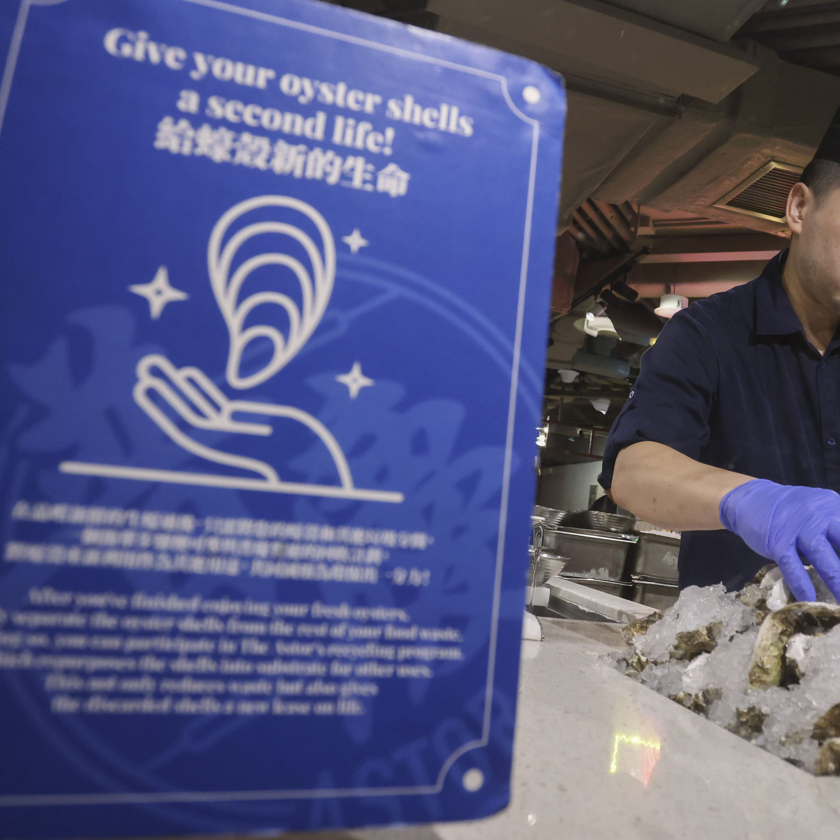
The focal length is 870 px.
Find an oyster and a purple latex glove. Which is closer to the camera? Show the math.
Oyster: pixel (783, 633), depth ≈ 77.4 cm
Purple latex glove: pixel (812, 539), depth ≈ 85.8 cm
Depths: 77.4 < 85.8
Closer: oyster
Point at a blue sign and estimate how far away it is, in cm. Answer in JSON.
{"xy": [203, 427], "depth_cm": 40.0}
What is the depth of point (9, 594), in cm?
37.8
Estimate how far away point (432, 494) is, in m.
0.427
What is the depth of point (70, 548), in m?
0.384
